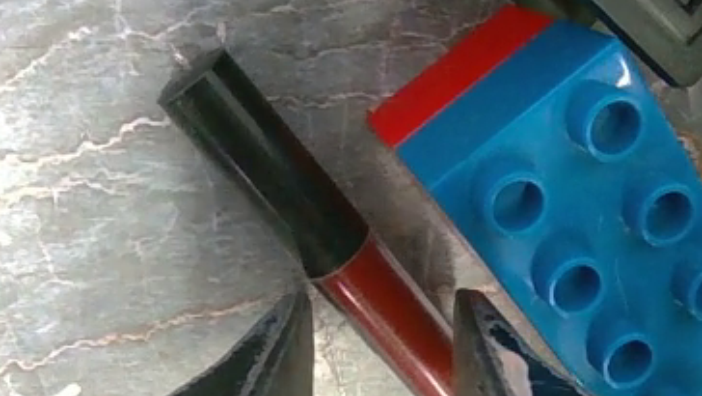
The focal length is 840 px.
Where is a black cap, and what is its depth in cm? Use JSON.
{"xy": [215, 103], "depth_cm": 12.8}
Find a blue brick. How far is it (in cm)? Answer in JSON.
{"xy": [548, 161], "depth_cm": 11.5}
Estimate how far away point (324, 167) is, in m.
0.144
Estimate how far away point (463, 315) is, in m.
0.129
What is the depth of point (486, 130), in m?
0.115
